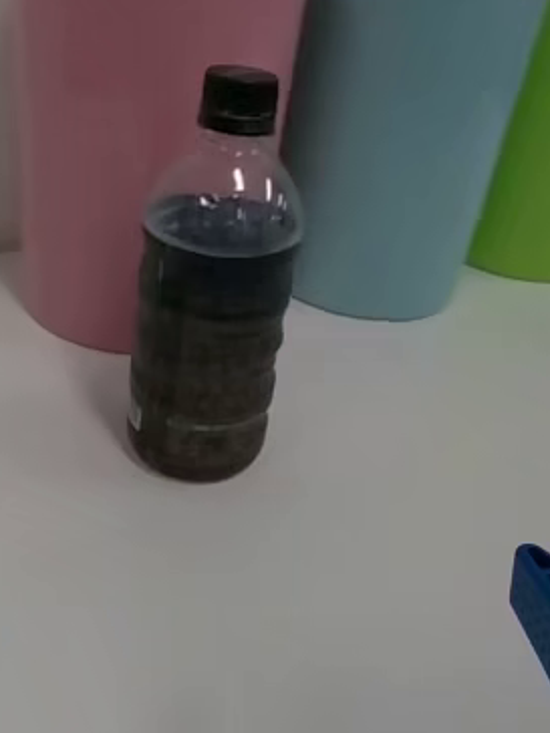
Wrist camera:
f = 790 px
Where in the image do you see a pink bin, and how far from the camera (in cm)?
(150, 119), 39.0 cm
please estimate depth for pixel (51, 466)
Pixel (51, 466) sits about 36.7 cm away.
